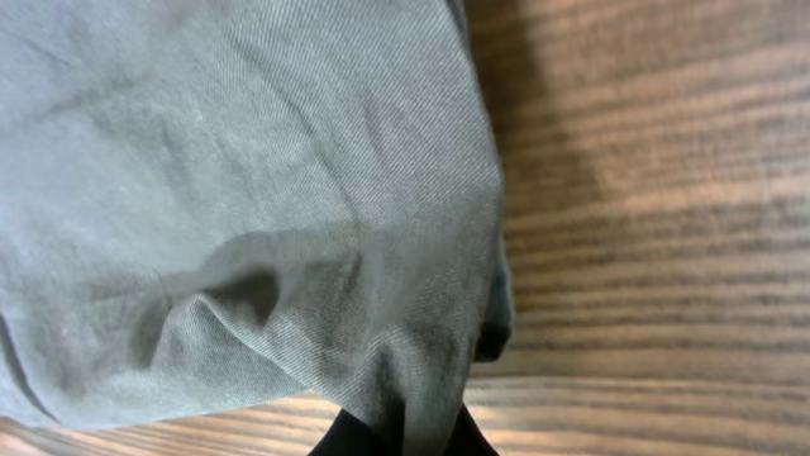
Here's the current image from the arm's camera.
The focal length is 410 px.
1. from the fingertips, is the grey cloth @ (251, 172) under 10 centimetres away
Yes
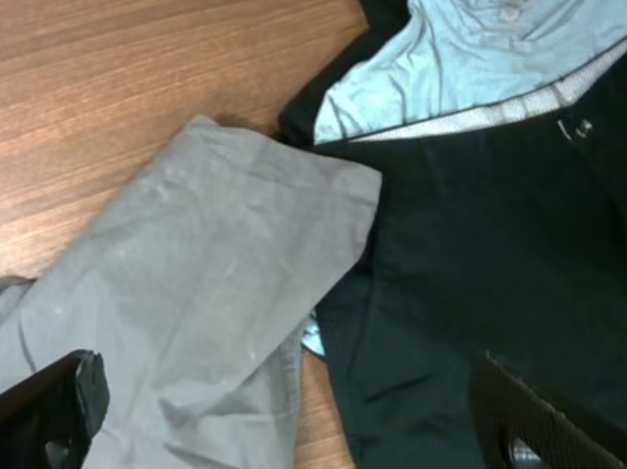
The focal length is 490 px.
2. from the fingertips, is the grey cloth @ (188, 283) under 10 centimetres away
No
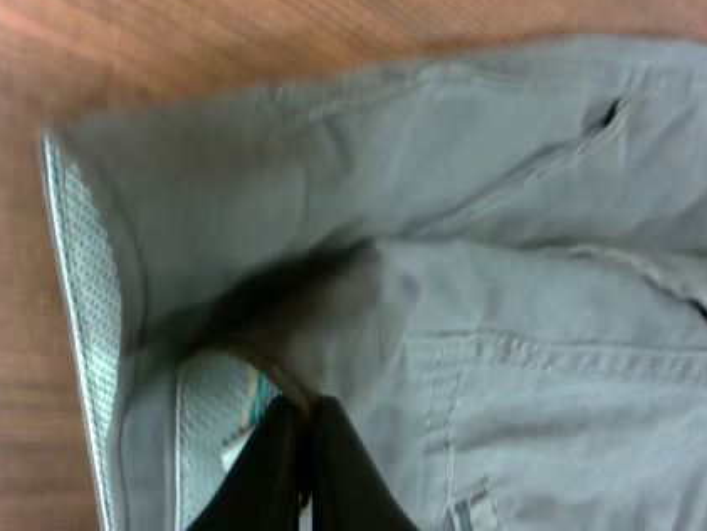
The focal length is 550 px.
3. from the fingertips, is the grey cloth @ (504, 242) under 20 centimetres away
Yes
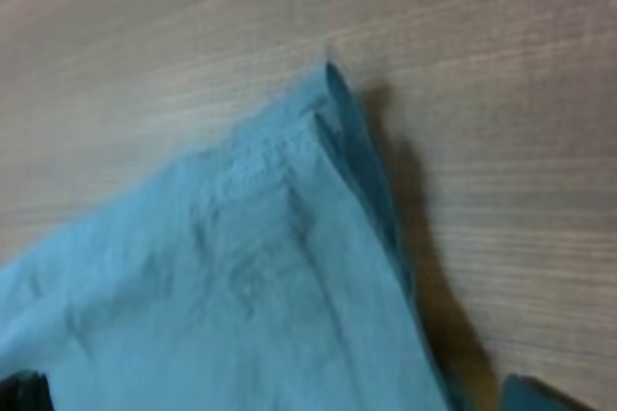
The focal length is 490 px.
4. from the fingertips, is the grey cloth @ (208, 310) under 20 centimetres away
Yes
